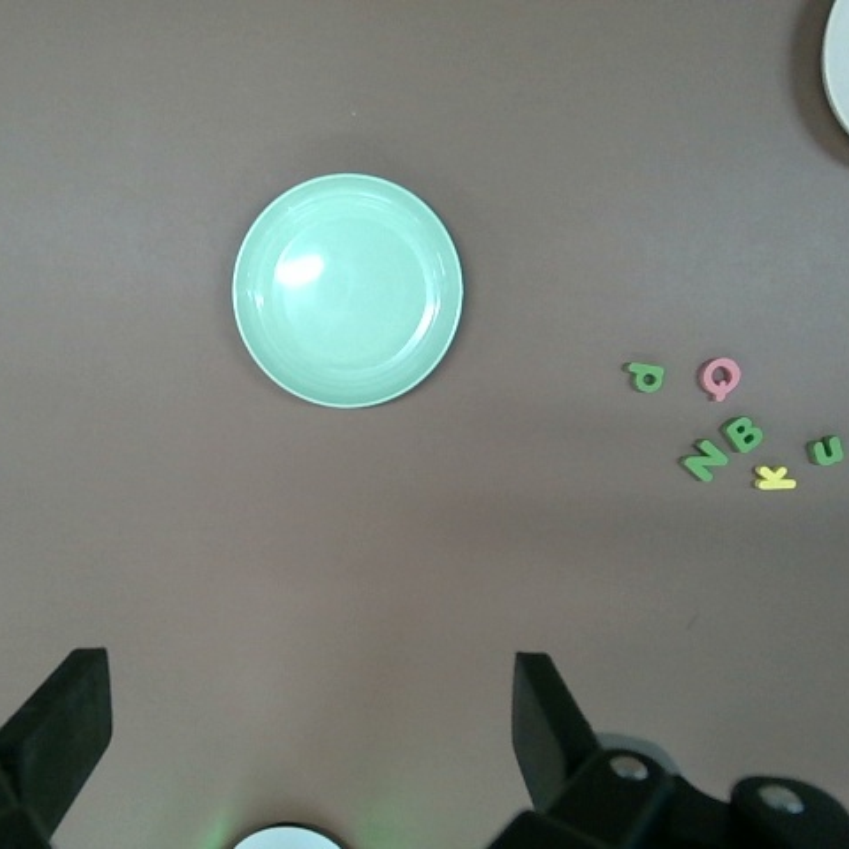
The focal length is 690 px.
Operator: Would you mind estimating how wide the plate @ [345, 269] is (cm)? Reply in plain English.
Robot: 19.8 cm
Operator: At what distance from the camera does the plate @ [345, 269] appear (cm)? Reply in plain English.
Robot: That's 60.9 cm.
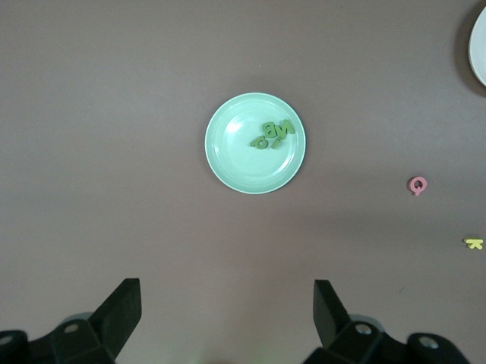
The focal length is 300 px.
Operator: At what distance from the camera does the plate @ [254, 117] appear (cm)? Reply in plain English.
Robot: That's 59.3 cm.
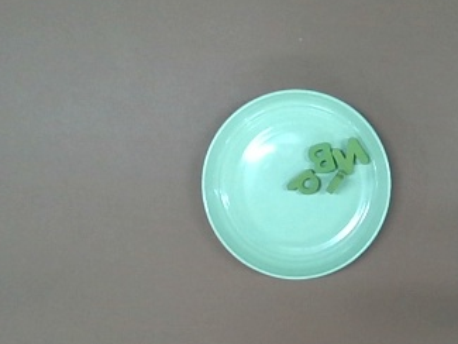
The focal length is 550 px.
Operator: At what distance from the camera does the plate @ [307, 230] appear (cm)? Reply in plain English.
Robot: That's 60.1 cm.
